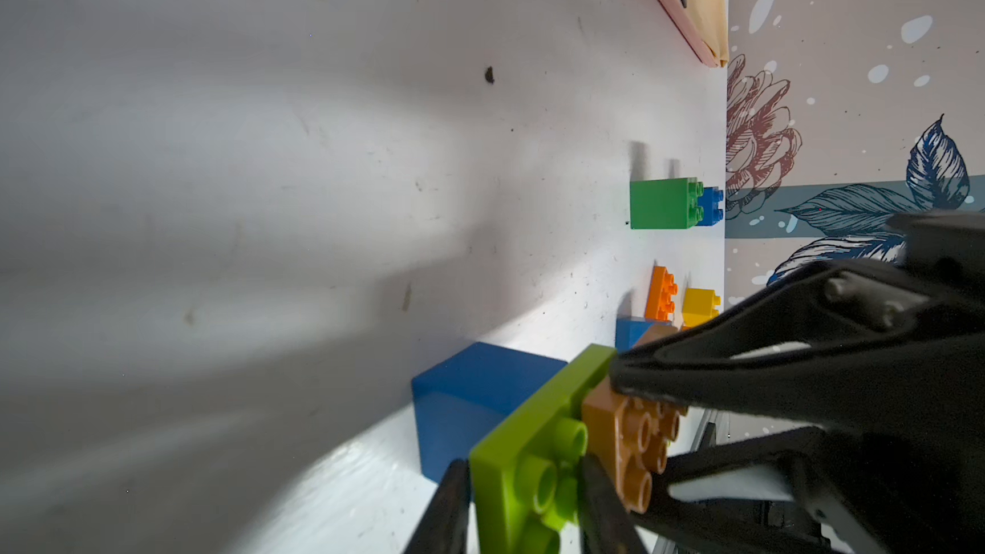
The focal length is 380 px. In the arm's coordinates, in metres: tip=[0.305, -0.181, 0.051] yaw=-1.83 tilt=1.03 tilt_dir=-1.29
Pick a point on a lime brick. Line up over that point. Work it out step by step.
Lime brick: at (529, 455)
Where the gripper would land: (443, 443)
Gap right in the image ≈ -0.008 m (as if seen from straight overhead; perspective puts the point's pixel right of the landing spot)
Gap up in the image ≈ 0.009 m (as if seen from straight overhead; perspective puts the point's pixel below the landing spot)
Image right, in the arm's axes = (cos(yaw), sin(yaw)) = (cos(-1.83), sin(-1.83)) = (-0.256, -0.967)
Image up, in the arm's axes = (-sin(yaw), cos(yaw)) = (0.967, -0.256)
Move = gap right × image right + gap up × image up = -0.008 × (-0.256, -0.967) + 0.009 × (0.967, -0.256) = (0.011, 0.005) m
New position = tip + move = (0.305, -0.181) + (0.011, 0.005) = (0.316, -0.176) m
Distance to move = √(0.011² + 0.005²) = 0.012 m
Lined up before moving (within 0.02 m)? 0.012 < 0.02, so yes
